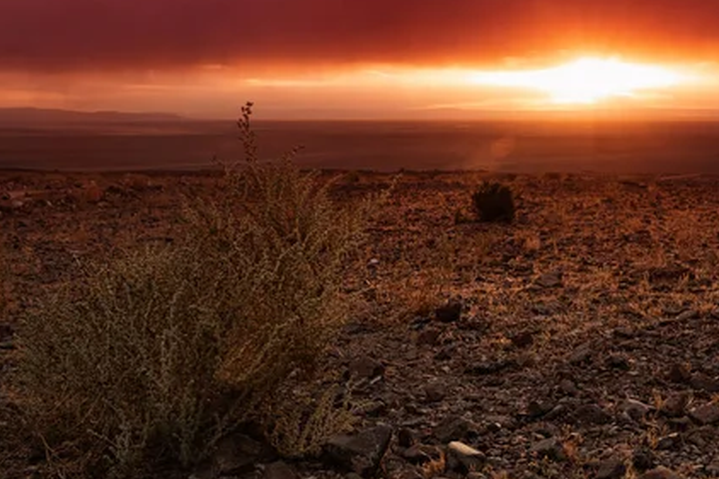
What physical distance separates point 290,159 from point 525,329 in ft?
11.3

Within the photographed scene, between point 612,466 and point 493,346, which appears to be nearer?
point 612,466

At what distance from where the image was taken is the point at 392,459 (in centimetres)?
445

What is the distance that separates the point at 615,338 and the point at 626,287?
7.24 feet

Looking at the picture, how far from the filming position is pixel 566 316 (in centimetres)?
737

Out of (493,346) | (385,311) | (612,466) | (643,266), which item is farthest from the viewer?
(643,266)

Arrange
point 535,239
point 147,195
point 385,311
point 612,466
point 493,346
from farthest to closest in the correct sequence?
point 147,195 > point 535,239 > point 385,311 > point 493,346 > point 612,466

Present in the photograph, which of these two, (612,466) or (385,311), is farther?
(385,311)

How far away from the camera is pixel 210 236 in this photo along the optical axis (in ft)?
21.8

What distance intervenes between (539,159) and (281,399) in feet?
178

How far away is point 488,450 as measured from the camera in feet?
14.9

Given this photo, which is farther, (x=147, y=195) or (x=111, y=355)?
(x=147, y=195)

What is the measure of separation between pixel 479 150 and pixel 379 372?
68.1 meters

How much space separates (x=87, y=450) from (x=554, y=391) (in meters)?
3.14

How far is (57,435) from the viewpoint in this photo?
4638 mm

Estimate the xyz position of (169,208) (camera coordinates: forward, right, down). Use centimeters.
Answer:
(1745, -431, -70)

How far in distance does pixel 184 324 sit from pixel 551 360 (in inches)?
121

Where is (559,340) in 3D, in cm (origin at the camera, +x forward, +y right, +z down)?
(659, 179, 90)

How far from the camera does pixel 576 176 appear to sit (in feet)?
92.1

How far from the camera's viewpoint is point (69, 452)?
4.53 metres

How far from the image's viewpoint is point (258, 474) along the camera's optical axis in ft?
14.0

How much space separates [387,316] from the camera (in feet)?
25.2

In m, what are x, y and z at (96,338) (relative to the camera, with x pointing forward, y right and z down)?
(4.58, -1.55, 0.59)
